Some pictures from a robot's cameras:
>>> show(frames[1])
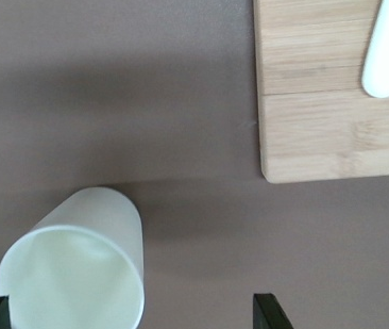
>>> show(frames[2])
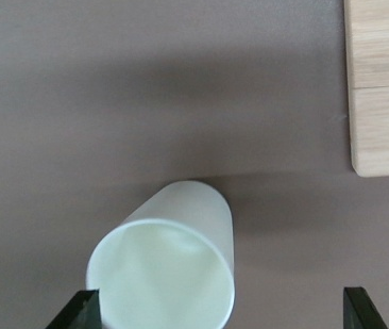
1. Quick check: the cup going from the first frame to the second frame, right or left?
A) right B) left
A
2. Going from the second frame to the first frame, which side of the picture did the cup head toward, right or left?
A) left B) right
A
